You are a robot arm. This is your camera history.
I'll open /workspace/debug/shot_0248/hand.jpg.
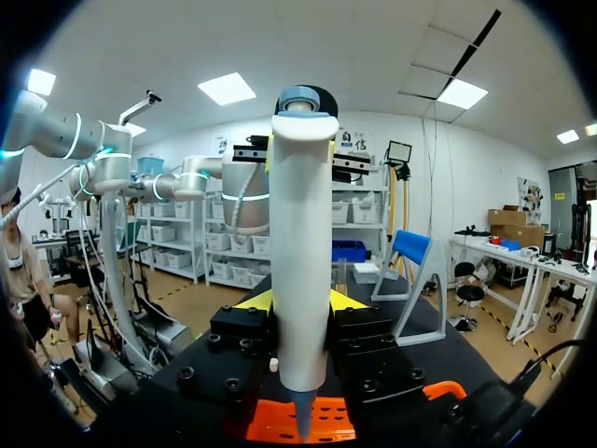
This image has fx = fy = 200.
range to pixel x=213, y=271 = 9 feet.
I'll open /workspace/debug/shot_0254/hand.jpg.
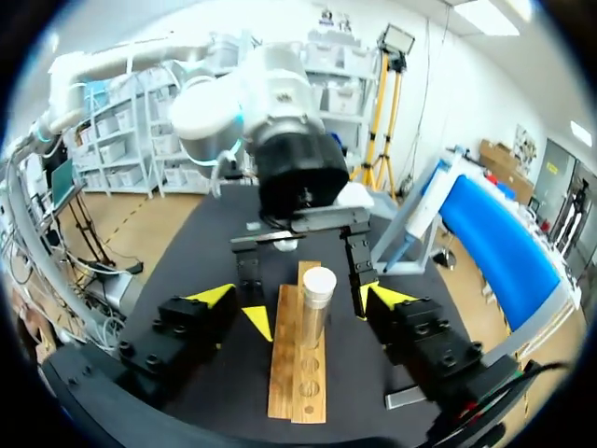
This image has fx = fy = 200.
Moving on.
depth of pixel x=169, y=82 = 4 feet.
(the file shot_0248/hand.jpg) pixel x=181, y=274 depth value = 8 feet.
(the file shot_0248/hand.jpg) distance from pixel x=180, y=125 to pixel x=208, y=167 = 10 feet.
